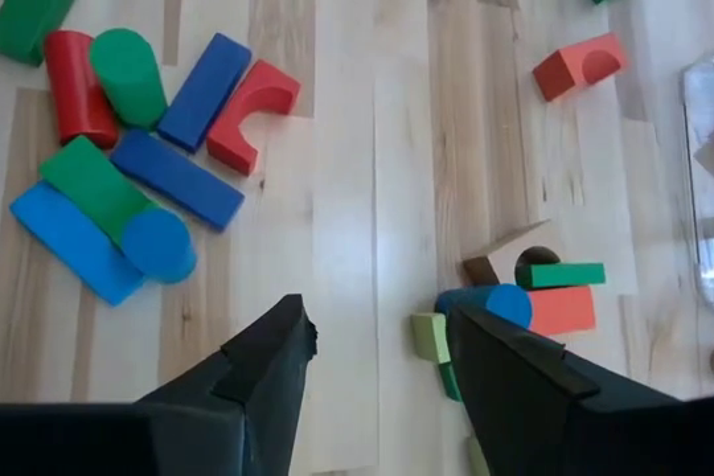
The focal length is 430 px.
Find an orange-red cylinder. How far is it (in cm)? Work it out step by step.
Position in the image: (82, 105)
Opposite edges: (70, 31), (90, 139)
Span in the image = √((90 - 70)² + (139 - 31)²) = 110 px
Real span ≈ 6.0 cm
Distance = focal length · real span / span in the image = 430 · 6.0 / 110 = 23.5 cm
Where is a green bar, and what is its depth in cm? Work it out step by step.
Position in the image: (78, 171)
Opposite edges: (78, 207), (116, 168)
Span in the image = √((116 - 78)² + (207 - 168)²) = 54 px
Real span ≈ 2.9 cm
Distance = focal length · real span / span in the image = 430 · 2.9 / 54 = 23.1 cm
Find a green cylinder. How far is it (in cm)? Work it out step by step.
Position in the image: (123, 58)
Opposite edges: (108, 30), (155, 124)
Span in the image = √((155 - 108)² + (124 - 30)²) = 105 px
Real span ≈ 5.4 cm
Distance = focal length · real span / span in the image = 430 · 5.4 / 105 = 22.1 cm
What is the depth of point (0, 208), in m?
0.24
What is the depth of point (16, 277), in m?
0.23
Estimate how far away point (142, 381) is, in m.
0.24
